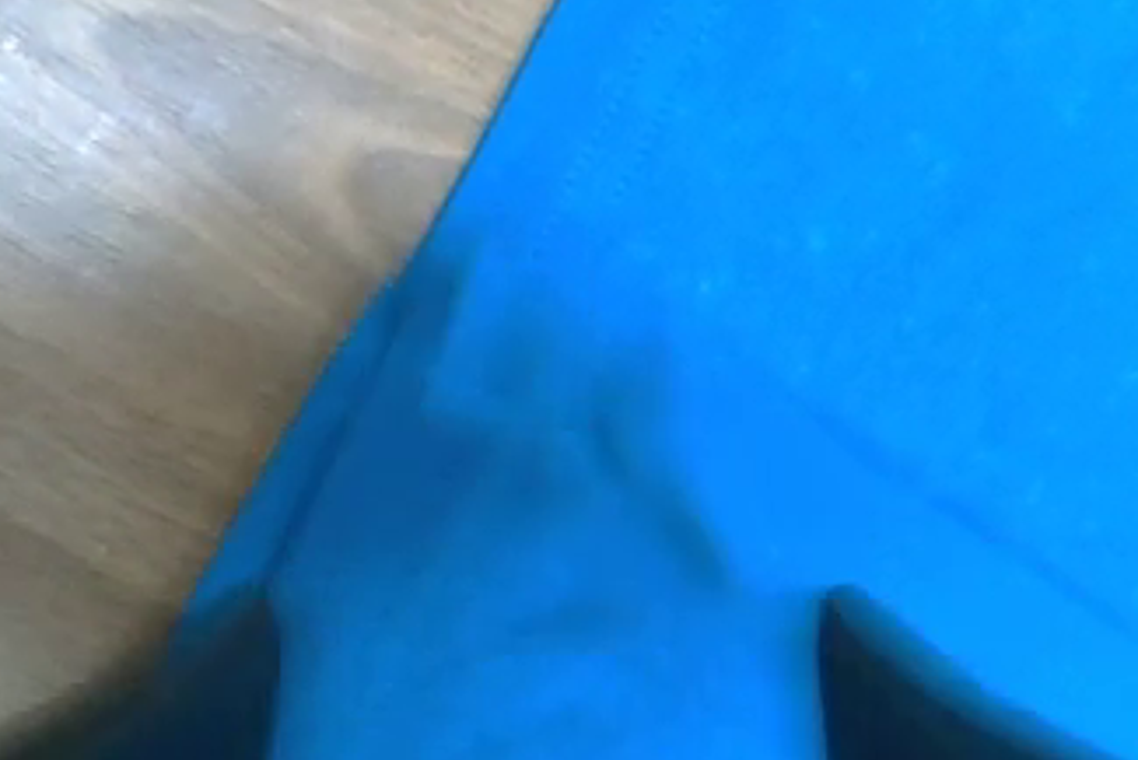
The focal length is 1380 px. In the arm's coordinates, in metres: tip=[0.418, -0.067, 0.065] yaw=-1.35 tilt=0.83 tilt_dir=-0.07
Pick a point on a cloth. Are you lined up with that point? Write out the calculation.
Cloth: at (1083, 187)
Going straight down, the gripper lands at: (453, 551)
Offset right in the image ~ 0.099 m
Offset up in the image ~ 0.053 m
Image right, in the arm's axes = (cos(yaw), sin(yaw)) = (cos(-1.35), sin(-1.35)) = (0.219, -0.976)
Image up, in the arm's axes = (-sin(yaw), cos(yaw)) = (0.976, 0.219)
Move = offset right * image right + offset up * image up = 0.099 * (0.219, -0.976) + 0.053 * (0.976, 0.219) = (0.073, -0.085) m
Target = tip + move = (0.418, -0.067) + (0.073, -0.085) = (0.491, -0.152) m
Distance to move = sqrt(0.073**2 + (-0.085)**2) = 0.112 m
Lined up (within 0.02 m)? 0.112 >= 0.02, so no
